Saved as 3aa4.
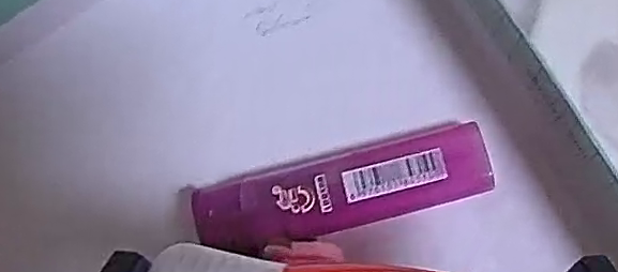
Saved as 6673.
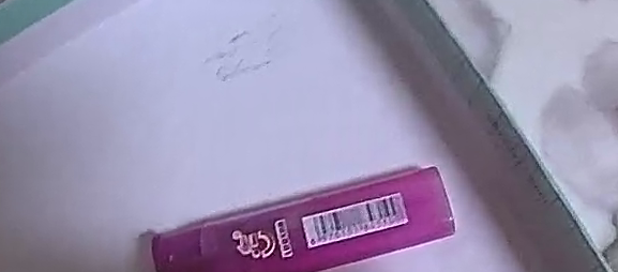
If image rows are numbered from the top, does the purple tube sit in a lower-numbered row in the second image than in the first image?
no
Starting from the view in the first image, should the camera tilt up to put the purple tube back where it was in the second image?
yes
